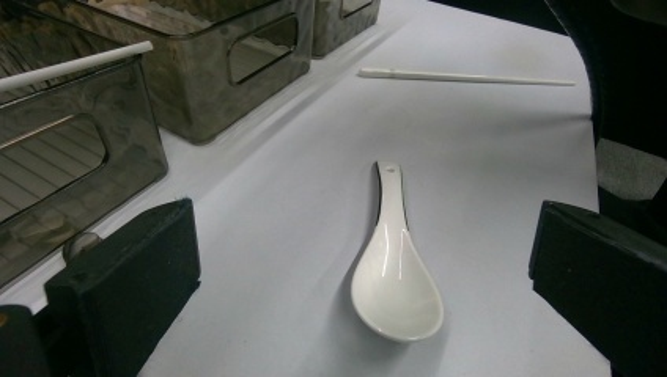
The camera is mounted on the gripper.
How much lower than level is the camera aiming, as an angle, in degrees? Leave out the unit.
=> 46
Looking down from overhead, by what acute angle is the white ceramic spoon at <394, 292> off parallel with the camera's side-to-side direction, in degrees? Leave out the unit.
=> 83
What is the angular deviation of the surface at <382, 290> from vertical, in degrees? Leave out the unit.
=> 75
